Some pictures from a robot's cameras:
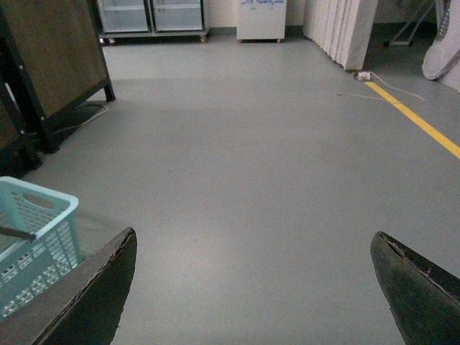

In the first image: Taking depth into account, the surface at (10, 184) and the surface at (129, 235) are 0.769 m apart.
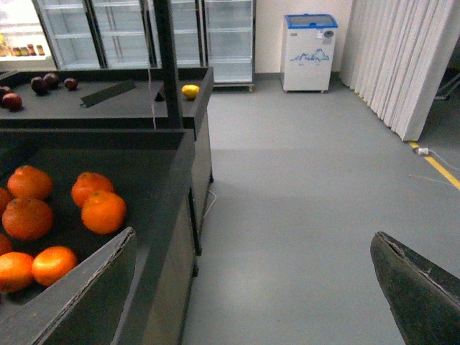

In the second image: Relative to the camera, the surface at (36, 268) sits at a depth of 0.517 m.
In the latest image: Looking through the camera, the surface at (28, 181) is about 0.733 m away.
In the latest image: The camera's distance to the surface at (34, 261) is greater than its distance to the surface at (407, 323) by 0.450 m.
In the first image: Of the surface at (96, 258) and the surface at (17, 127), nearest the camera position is the surface at (96, 258).
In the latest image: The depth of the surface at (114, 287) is 0.083 m.
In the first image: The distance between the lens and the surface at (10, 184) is 0.680 m.
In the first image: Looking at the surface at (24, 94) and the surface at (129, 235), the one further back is the surface at (24, 94).
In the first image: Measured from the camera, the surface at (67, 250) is 0.633 m away.
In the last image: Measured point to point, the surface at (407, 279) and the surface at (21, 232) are 0.732 m apart.
